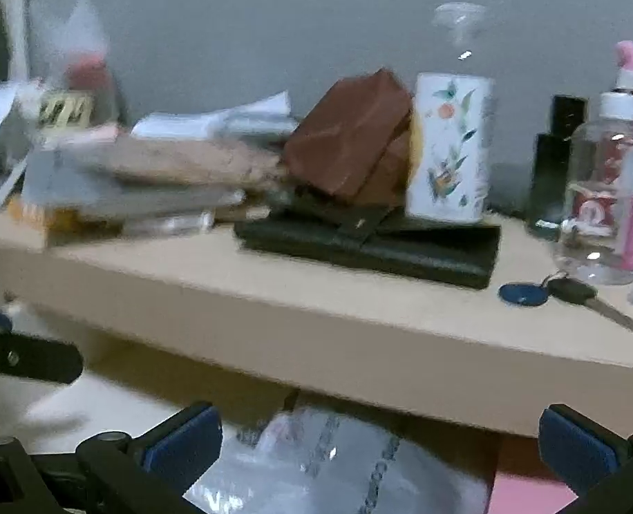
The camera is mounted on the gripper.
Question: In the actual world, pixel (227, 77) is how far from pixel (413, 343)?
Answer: about 57.9 centimetres

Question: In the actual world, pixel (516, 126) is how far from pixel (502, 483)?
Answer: about 43.3 centimetres

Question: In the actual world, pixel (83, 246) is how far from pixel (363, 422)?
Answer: about 23.4 centimetres

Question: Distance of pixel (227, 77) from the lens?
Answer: about 70.0 centimetres

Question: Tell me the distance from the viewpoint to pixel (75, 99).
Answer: about 65.0 centimetres

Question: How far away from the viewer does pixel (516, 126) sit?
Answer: about 55.6 centimetres

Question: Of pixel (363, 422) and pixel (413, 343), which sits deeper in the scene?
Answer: pixel (363, 422)

